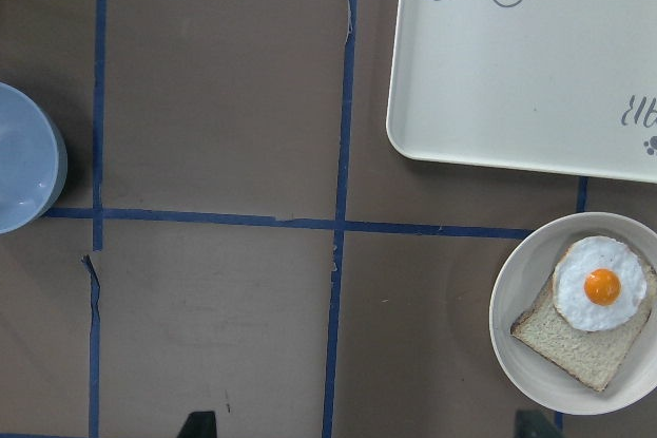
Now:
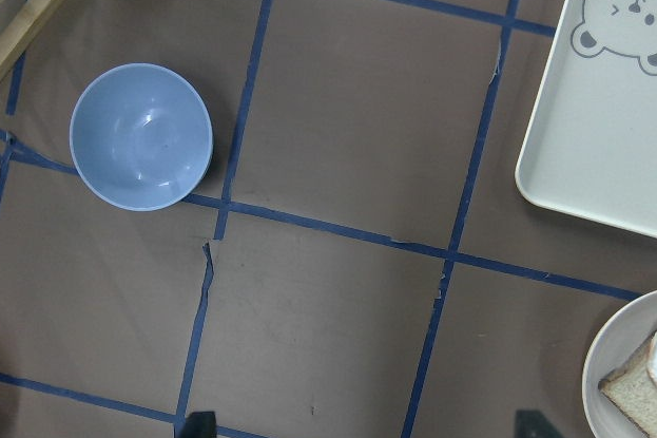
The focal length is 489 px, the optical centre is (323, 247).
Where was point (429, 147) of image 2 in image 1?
[296, 118]
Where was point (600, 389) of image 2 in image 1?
[512, 334]
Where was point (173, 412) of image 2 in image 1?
[86, 435]
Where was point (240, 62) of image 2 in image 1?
[86, 63]
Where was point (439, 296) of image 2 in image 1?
[334, 268]
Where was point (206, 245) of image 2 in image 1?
[85, 258]
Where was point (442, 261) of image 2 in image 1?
[331, 232]
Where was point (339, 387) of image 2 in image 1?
[251, 380]
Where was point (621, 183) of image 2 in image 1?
[496, 121]
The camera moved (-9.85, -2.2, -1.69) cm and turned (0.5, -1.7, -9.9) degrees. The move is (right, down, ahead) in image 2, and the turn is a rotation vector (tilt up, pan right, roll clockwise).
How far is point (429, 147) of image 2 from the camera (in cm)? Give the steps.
Match in image 1: (296, 118)
Lens distortion: small
Corrected for the turn = (296, 118) rotated by (-0.5, 1.7, 9.9) degrees = (333, 121)
Shift in x = 333 - 429 = -96 px
Pixels from centre = 333 - 323 = 10 px
Depth = (focal length × move right - pixels from centre × move ahead) / shift = (489 × (-9.85) - 10 × (-1.69)) / (-96) = (-4816.65 - (-16.9)) / (-96) = -4799.75 / (-96) = 50.0 cm
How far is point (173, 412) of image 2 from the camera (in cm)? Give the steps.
Match in image 1: (86, 435)
Lens distortion: small
Corrected for the turn = (86, 435) rotated by (-0.5, 1.7, 9.9) degrees = (74, 395)
Shift in x = 74 - 173 = -99 px
Pixels from centre = 74 - 323 = -249 px
Depth = (focal length × move right - pixels from centre × move ahead) / shift = (489 × (-9.85) - (-249) × (-1.69)) / (-99) = (-4816.65 - 420.81) / (-99) = -5237.46 / (-99) = 52.9 cm
